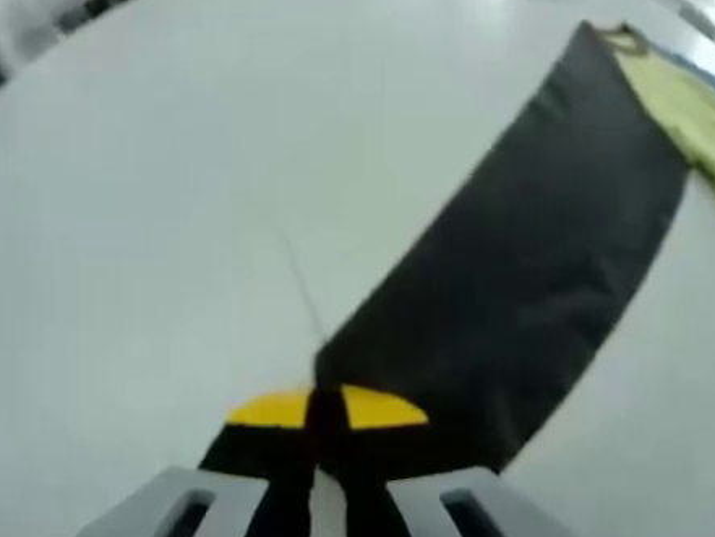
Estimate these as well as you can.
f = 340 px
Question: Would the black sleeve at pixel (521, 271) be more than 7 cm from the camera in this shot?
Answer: yes

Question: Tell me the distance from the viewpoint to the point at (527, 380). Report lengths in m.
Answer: 0.122 m

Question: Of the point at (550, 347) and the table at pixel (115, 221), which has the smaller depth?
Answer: the point at (550, 347)

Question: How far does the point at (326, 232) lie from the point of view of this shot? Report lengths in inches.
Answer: 6.3 in

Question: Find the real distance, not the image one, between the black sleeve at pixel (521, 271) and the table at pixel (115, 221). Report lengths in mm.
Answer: 223 mm

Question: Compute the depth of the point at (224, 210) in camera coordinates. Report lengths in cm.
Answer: 16.9 cm

